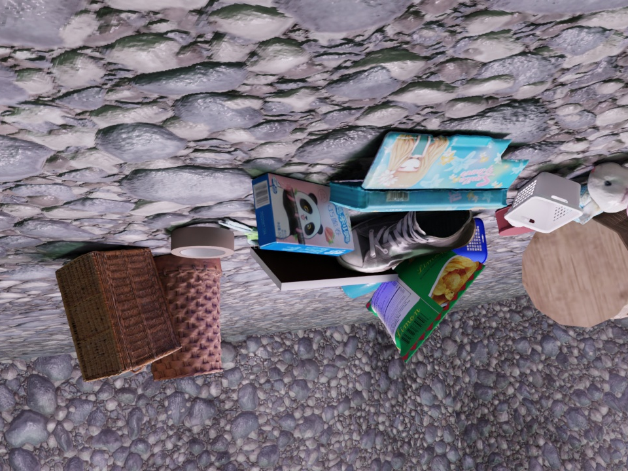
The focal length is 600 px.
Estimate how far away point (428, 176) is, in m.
0.717
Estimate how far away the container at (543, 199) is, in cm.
93.2
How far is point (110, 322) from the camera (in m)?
0.893
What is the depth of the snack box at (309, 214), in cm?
76.9
